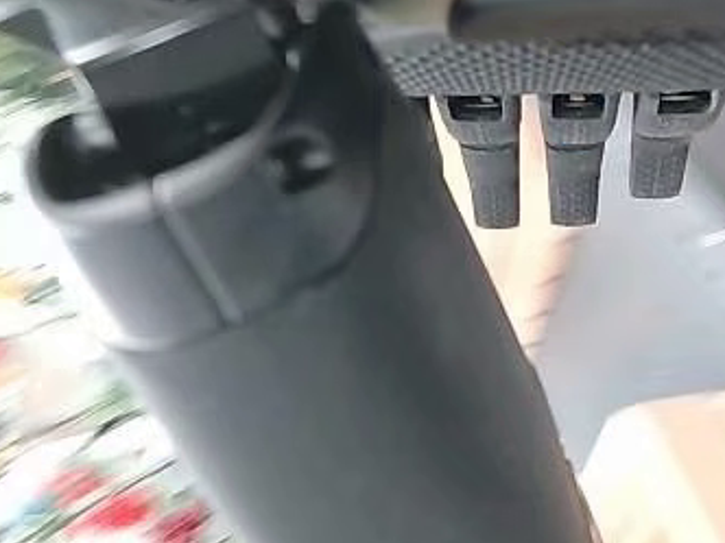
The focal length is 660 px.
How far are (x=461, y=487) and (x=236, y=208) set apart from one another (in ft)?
0.124

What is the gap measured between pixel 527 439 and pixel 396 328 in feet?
0.079

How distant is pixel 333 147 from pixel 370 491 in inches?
1.38

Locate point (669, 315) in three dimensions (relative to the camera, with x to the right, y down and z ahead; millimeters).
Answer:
(243, 34, 485)

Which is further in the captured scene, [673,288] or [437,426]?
[673,288]

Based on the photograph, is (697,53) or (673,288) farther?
(673,288)

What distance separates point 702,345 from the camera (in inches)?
17.74

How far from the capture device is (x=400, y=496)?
6.8 cm

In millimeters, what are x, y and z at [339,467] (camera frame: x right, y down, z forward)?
(-2, 20, 66)

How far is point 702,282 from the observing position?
0.445 metres

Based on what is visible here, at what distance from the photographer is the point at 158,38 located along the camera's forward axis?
56 millimetres

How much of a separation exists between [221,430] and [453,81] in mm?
56

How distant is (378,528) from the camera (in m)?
0.070

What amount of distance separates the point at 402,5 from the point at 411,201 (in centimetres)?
1.8

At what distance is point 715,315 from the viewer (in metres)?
0.432

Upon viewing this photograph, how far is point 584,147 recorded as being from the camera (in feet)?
0.459

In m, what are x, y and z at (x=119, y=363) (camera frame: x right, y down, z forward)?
(-0.022, 0.009, 0.066)

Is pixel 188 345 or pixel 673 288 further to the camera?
pixel 673 288

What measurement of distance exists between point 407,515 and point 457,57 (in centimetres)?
5.6

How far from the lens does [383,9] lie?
6.2cm

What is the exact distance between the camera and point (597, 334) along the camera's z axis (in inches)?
23.34
